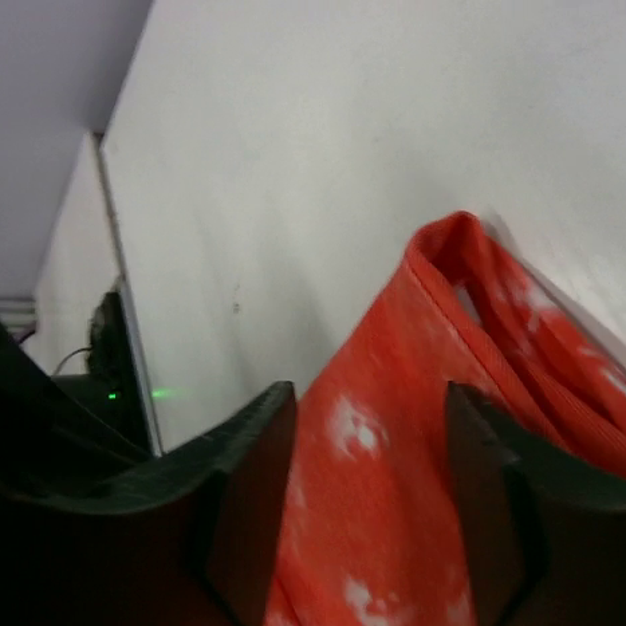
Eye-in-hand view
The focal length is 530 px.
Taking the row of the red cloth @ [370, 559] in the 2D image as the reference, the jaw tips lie above it.
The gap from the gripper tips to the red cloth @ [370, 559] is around 6.4 cm.
